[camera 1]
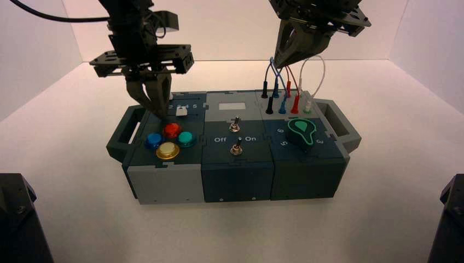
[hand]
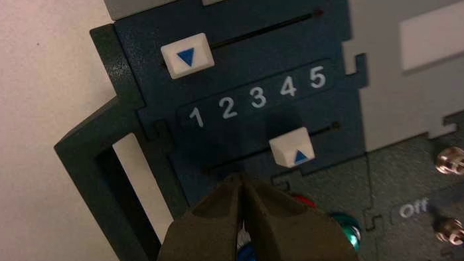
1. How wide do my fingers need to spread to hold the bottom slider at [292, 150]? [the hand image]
Just about 1.9 cm.
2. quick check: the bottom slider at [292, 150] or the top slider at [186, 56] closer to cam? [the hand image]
It's the top slider.
